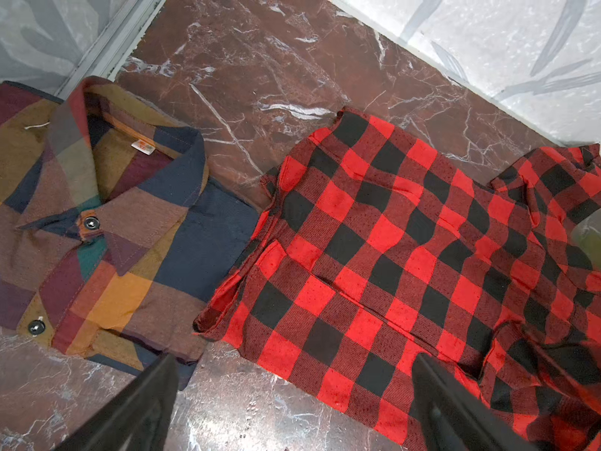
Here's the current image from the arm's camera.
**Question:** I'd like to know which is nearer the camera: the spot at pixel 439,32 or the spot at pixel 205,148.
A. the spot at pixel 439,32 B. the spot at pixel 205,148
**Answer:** B

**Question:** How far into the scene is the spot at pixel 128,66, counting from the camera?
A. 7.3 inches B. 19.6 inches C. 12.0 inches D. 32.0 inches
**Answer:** C

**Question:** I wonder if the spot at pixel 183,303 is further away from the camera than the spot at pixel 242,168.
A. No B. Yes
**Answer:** A

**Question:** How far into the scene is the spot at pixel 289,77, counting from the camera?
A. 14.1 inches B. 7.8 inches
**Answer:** A

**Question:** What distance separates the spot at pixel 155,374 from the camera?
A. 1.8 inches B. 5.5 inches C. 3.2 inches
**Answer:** C

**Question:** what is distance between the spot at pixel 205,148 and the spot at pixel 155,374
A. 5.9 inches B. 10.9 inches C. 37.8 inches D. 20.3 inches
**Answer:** B

